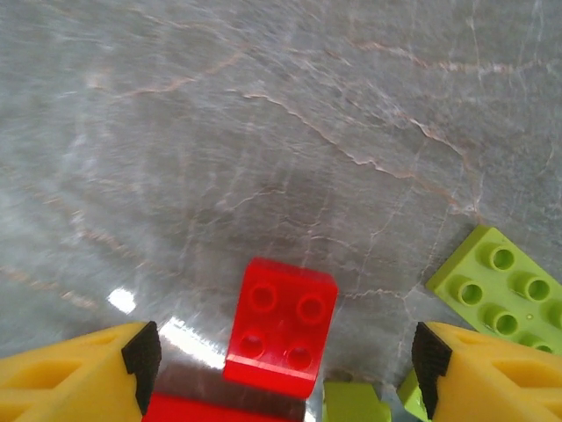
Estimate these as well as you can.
Input: To crop this photo so the lime brick seen at <496, 283> stays in but the red two-by-two brick seen at <283, 327> is cut off, which side should I trim from, right or left?
Output: left
Input: If the picture were mirrored vertically, on which side of the lime brick seen at <496, 283> would the red two-by-two brick seen at <283, 327> show up, right or left?
Output: left
